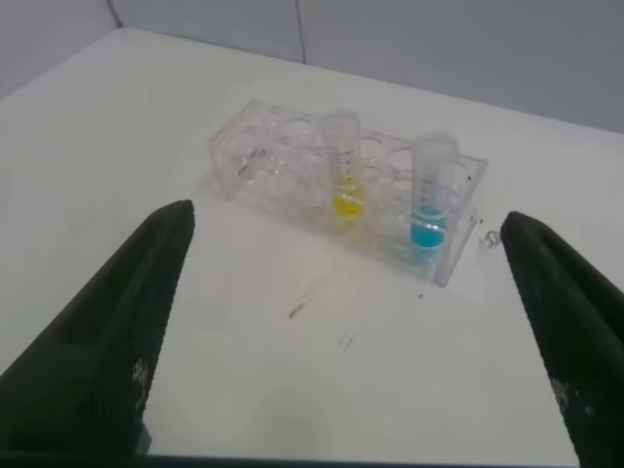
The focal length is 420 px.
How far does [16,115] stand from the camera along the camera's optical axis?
60.5 centimetres

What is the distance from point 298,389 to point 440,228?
168 millimetres

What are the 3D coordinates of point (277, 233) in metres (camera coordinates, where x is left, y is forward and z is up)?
(0.033, 0.410, 0.000)

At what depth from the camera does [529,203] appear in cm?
39.8

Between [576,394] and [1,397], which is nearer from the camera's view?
[1,397]

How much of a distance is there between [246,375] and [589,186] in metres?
0.361

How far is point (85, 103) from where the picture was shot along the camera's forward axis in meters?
0.602

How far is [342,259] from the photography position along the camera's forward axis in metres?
0.382

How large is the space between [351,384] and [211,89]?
17.56 inches

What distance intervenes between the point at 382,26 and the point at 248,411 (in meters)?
0.431

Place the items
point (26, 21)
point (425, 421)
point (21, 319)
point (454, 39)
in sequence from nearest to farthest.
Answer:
point (425, 421), point (21, 319), point (454, 39), point (26, 21)

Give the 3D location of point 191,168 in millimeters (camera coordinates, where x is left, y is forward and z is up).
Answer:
(138, 485, 75)

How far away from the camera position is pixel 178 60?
644 millimetres

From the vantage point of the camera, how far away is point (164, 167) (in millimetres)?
492

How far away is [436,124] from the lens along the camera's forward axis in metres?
0.482

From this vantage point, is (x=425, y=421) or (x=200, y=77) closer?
(x=425, y=421)

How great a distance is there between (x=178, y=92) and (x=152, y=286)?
0.557m

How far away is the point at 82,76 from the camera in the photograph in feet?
2.139

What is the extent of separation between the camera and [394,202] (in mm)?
393

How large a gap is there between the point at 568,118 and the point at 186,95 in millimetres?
473

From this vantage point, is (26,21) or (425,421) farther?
(26,21)

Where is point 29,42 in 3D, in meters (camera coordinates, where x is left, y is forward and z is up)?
(0.429, 0.637, 0.291)

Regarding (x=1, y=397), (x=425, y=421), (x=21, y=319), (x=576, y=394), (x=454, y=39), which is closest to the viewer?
(x=1, y=397)
